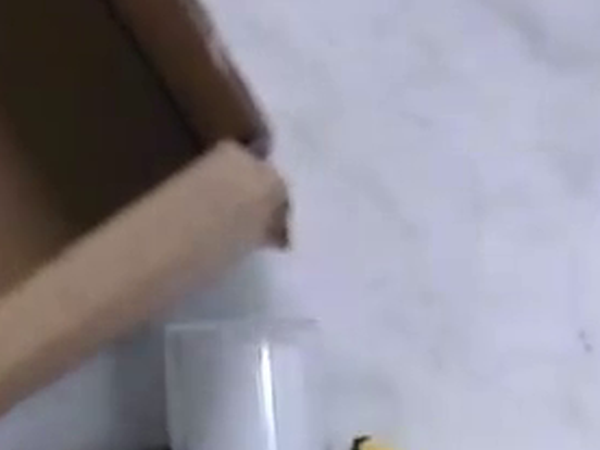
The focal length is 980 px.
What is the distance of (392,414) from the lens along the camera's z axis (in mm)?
123

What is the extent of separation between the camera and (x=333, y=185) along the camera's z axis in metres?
0.127

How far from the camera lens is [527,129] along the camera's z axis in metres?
0.131

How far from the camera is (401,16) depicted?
0.433 ft

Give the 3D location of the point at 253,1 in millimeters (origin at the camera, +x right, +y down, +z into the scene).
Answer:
(-6, -29, 130)

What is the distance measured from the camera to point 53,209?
125 mm

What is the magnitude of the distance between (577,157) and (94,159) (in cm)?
6.3

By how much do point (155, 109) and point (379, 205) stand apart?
0.031 m

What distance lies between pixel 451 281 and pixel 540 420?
0.070 feet

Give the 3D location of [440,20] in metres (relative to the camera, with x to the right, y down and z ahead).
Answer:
(0.018, -0.027, 0.132)

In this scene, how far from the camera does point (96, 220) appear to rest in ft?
0.411

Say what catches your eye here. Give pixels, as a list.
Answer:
- box (31, 351)

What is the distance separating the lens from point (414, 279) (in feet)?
0.413

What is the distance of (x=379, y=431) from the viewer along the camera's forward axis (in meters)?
0.123

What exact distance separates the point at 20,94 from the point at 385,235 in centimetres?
5.0
